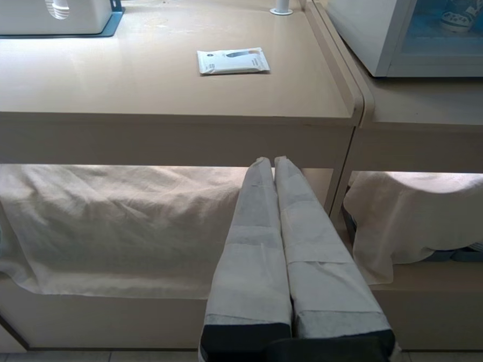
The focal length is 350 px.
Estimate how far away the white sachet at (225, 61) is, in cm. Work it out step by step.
True size ≈ 12.2 cm
Endpoints: (199, 63), (265, 59)
Size in pixels = √((265 − 199)² + (63 − 59)²) = 66 px
Distance from the camera = focal length × true size / size in pixels = 350 × 12.2 / 66 = 64.7 cm
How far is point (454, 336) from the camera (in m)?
1.08
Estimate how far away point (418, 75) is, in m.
0.60
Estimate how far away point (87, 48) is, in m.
0.69
